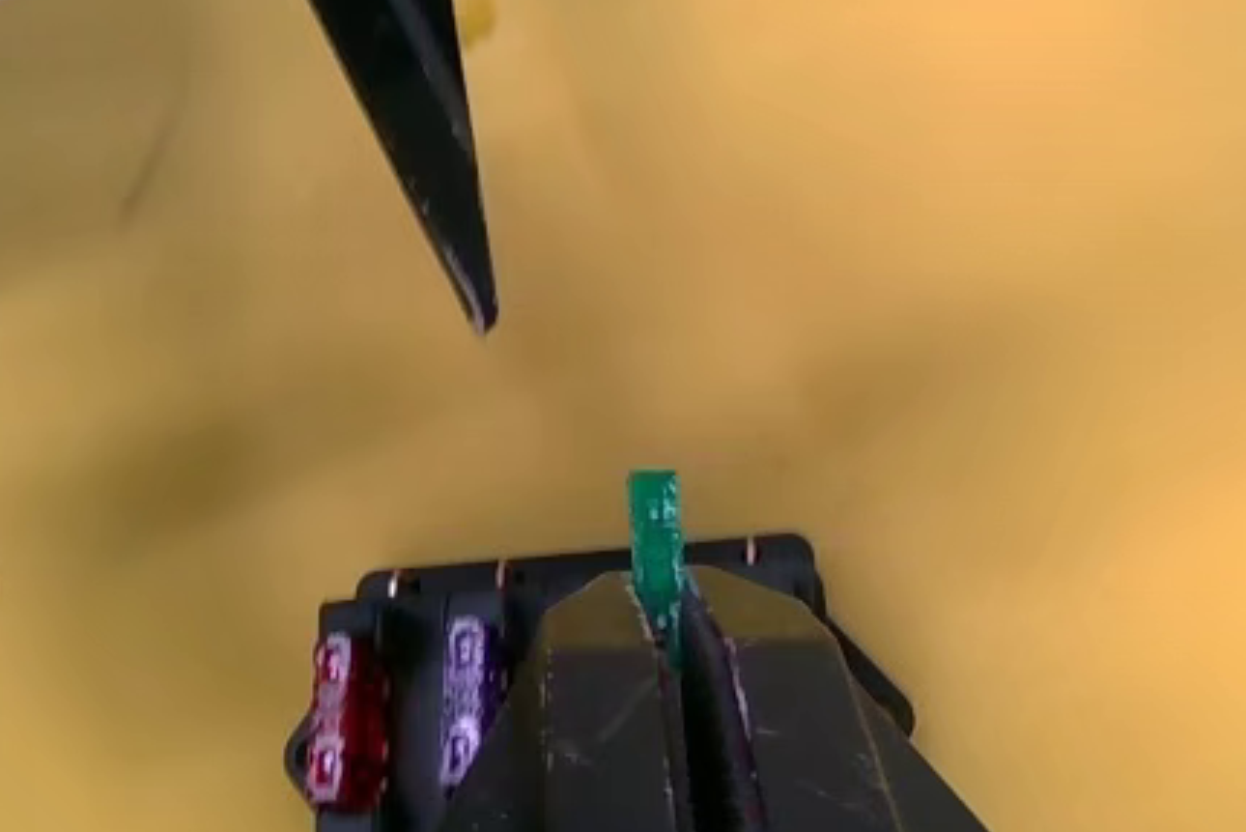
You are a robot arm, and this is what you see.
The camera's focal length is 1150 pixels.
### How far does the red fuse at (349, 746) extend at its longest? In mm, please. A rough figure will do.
21

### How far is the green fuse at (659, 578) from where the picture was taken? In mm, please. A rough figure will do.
93

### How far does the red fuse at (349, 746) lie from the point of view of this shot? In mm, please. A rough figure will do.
140

